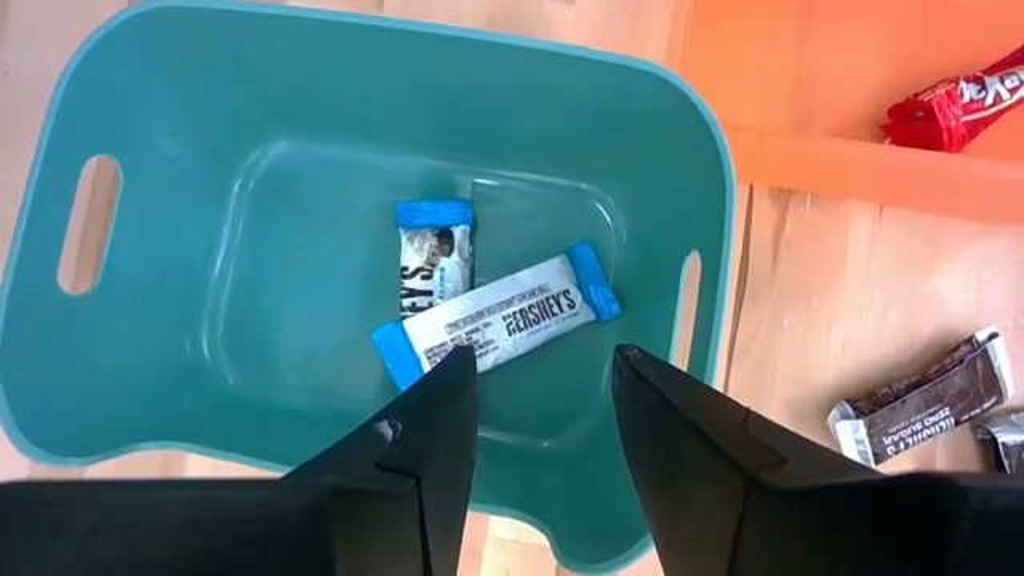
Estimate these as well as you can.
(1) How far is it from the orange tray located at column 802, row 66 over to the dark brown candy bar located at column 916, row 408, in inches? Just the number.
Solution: 5.8
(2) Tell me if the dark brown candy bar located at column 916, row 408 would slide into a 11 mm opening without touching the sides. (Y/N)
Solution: N
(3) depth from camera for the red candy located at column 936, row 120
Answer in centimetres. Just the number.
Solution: 19.2
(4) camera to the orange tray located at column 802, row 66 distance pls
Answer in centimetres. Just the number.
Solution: 22.5
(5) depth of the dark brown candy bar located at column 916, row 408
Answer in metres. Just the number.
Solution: 0.197
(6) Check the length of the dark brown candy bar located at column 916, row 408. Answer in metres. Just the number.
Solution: 0.075
